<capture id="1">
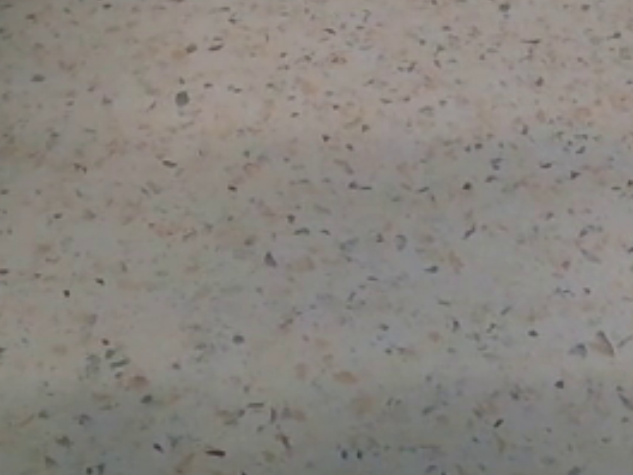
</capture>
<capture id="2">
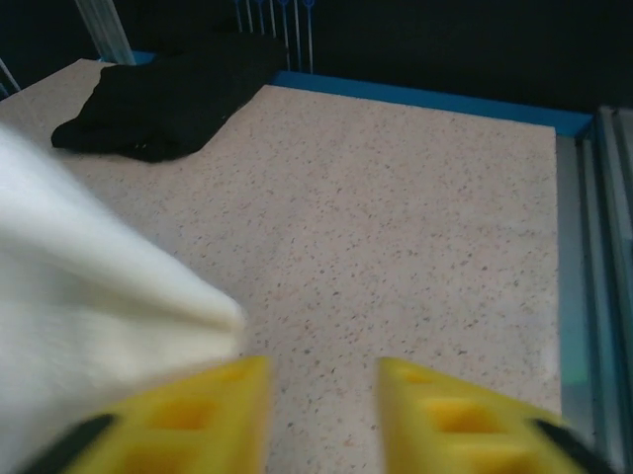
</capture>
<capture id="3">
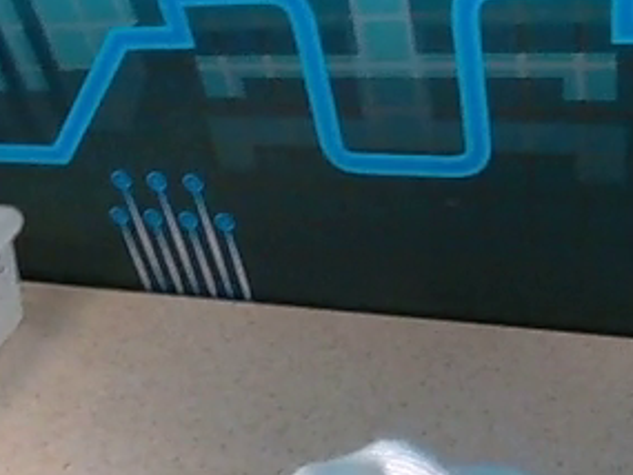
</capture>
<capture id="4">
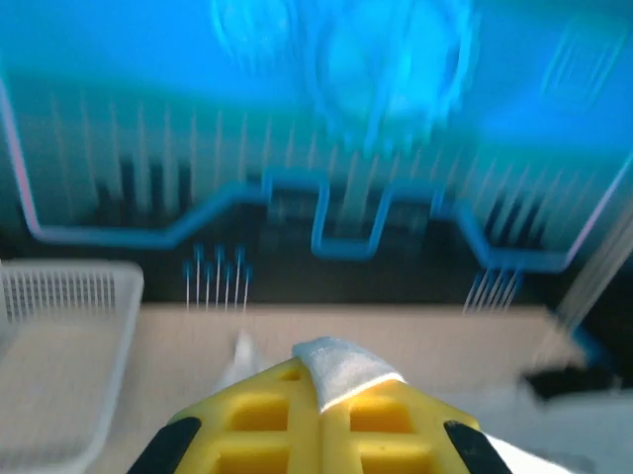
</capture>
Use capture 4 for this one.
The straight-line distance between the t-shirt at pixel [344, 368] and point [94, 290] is 68.7 cm.
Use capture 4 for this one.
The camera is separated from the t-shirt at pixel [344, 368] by 8.2 cm.
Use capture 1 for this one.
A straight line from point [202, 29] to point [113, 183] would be 5.8 cm long.
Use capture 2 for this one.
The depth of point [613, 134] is 40.7 cm.
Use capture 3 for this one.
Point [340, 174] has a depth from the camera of 68.5 cm.
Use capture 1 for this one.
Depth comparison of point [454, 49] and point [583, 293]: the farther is point [454, 49].
